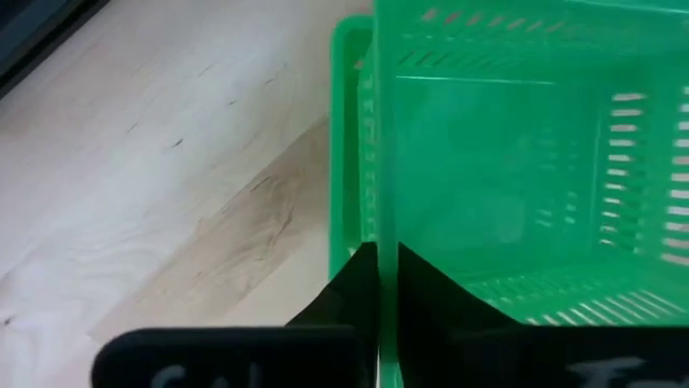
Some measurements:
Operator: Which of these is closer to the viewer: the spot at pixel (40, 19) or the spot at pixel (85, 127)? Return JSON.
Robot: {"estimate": "spot at pixel (40, 19)"}
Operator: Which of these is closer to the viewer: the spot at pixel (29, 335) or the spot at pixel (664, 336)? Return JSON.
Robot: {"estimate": "spot at pixel (664, 336)"}
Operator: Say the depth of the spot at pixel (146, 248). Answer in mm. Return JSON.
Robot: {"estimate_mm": 174}
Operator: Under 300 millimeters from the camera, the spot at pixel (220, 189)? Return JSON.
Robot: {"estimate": true}
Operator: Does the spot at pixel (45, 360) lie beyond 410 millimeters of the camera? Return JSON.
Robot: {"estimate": false}
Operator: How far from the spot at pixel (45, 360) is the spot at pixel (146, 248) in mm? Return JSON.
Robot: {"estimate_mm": 78}
